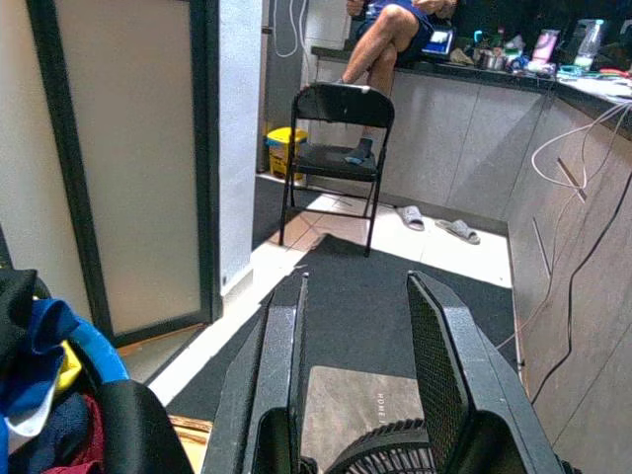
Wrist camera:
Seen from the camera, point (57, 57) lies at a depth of 728 millimetres.
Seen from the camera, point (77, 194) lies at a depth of 840 millimetres.
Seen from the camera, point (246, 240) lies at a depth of 1290 millimetres.
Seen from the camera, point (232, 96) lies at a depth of 1019 millimetres.
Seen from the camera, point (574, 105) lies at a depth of 1317 millimetres.
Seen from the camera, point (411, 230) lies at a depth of 1901 millimetres.
